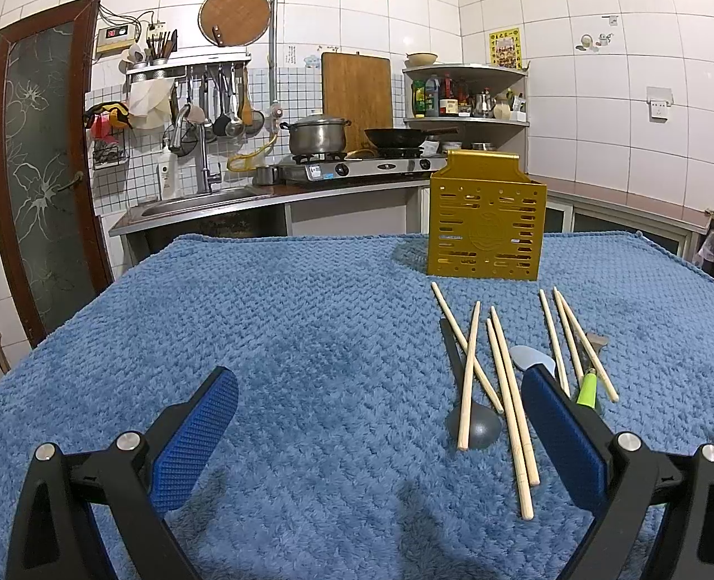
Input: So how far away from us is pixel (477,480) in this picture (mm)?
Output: ~168 millimeters.
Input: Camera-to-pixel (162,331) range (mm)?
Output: ~327 millimeters.
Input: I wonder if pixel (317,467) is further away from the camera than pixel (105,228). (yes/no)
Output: No.
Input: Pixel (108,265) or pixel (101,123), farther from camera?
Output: Pixel (108,265).
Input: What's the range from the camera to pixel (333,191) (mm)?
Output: ~1194 millimeters.
